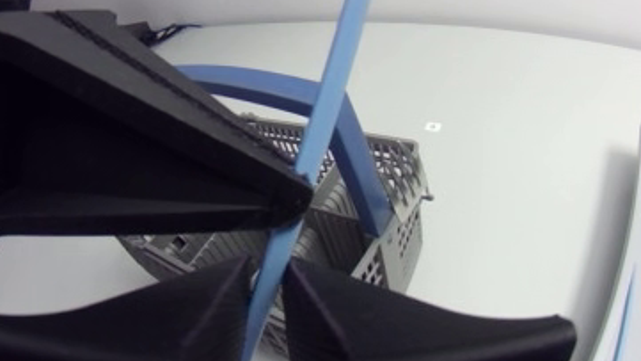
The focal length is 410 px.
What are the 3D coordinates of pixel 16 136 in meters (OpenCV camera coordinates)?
(-0.065, -0.009, 0.069)

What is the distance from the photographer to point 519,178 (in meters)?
0.372

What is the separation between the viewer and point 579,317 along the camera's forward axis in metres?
0.258

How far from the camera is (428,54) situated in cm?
57.4

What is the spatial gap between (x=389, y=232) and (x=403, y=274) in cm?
7.7

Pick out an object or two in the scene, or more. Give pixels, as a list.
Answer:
- stick [350,56]

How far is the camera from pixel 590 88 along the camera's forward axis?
16.80 inches

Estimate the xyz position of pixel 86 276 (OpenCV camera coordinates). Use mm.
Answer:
(-284, 123, 428)

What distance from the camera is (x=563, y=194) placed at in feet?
1.122

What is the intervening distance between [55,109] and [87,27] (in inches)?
1.11

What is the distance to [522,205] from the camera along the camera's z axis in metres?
0.350

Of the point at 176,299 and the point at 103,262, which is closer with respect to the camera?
the point at 176,299

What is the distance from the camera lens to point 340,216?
271mm

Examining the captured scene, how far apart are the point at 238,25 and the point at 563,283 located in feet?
2.766

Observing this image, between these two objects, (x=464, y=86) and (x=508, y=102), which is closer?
(x=508, y=102)

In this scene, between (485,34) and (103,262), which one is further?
(485,34)

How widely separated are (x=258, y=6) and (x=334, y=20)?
0.628 ft

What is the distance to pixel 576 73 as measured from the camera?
1.485ft
